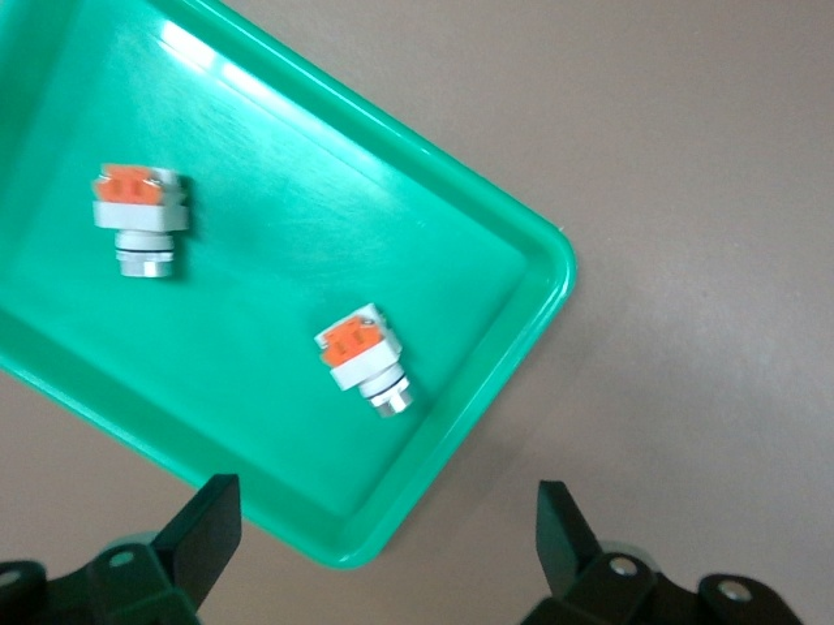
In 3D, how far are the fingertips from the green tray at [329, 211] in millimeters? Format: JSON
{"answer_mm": 189}
